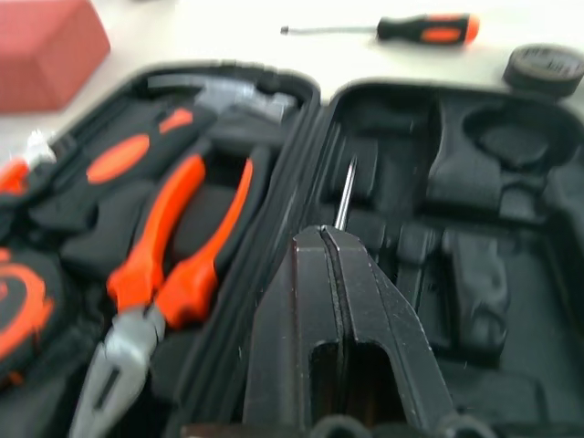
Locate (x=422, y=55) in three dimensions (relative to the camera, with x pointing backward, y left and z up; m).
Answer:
(-0.305, -0.111, 0.141)

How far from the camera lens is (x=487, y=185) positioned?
174 mm

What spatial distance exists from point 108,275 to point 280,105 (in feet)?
0.466

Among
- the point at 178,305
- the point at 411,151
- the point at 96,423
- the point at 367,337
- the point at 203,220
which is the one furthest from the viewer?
the point at 411,151

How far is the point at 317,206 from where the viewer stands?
0.168 m

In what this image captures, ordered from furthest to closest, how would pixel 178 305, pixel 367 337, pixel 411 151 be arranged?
1. pixel 411 151
2. pixel 178 305
3. pixel 367 337

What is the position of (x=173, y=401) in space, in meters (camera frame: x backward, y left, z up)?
(-0.115, 0.038, -0.059)

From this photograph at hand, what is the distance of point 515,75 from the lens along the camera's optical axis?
0.264m

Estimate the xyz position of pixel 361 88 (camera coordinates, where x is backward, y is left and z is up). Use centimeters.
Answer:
(-23.0, -4.4, 8.4)

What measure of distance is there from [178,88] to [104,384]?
19.9 centimetres

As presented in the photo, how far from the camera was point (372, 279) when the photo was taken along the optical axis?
69 mm

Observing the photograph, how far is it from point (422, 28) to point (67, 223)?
316 millimetres

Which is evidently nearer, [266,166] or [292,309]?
[292,309]

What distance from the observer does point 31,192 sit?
17.9cm

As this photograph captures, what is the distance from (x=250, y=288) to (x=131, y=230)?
6.8 cm

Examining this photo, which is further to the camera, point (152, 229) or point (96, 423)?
point (152, 229)

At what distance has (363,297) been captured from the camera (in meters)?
0.065

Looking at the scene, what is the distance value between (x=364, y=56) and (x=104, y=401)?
305 mm

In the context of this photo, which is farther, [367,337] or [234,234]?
[234,234]

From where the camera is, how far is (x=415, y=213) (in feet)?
0.589

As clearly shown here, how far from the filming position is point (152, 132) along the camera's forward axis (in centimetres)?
20.8

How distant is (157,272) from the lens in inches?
5.83

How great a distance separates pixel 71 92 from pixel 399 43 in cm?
28.6
